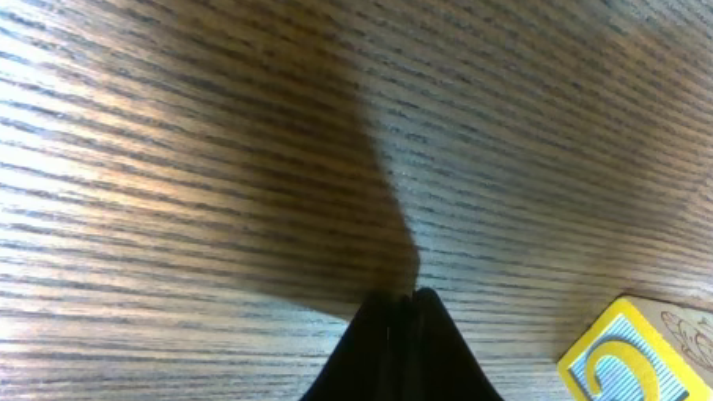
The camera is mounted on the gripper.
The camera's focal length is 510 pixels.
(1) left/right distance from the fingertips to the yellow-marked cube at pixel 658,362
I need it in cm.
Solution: Right: 5.9 centimetres
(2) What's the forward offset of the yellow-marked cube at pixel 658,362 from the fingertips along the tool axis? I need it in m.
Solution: 0.011 metres
